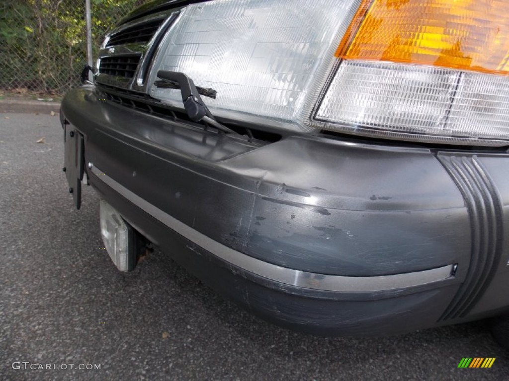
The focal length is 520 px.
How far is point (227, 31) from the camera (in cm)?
78.3
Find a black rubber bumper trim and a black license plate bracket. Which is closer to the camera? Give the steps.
Black rubber bumper trim: pixel (480, 228), depth ≈ 62.9 cm
Black license plate bracket: pixel (73, 161), depth ≈ 104.5 cm
Compare the depths: 62.9 < 104.5
Answer: black rubber bumper trim
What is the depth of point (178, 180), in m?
0.680
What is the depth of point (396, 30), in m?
0.620
